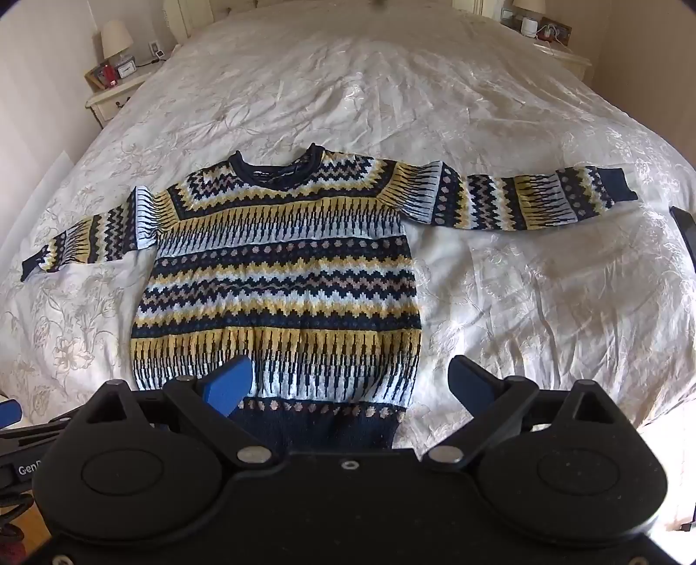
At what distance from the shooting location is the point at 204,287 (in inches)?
16.02

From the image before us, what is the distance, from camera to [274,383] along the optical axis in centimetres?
34.9

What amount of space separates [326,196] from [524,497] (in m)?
0.492

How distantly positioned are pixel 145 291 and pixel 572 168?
0.702 m

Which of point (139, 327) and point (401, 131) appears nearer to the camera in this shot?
point (139, 327)

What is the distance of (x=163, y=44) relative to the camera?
4.269ft

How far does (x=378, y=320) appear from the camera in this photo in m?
0.383

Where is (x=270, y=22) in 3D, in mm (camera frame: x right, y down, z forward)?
(-364, -1160, 1058)

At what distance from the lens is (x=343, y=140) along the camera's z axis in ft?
1.899

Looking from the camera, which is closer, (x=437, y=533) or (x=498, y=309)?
(x=437, y=533)

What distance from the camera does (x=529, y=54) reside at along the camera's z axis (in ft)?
2.805

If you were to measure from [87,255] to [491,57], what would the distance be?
129.5 cm

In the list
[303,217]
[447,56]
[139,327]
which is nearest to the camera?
[139,327]

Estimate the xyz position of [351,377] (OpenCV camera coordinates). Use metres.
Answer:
(-0.001, 0.105, 0.355)

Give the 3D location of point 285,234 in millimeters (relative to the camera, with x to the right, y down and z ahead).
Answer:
(-98, -73, 464)

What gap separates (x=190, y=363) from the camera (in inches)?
13.95

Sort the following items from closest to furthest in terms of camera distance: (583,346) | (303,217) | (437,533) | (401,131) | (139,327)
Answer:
(437,533), (583,346), (139,327), (303,217), (401,131)

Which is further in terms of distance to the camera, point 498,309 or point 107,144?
point 107,144

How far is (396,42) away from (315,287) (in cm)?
103.4

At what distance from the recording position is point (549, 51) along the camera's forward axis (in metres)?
1.135

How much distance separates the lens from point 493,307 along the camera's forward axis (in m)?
0.381

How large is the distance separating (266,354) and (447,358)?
209 mm

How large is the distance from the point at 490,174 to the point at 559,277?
22.2cm
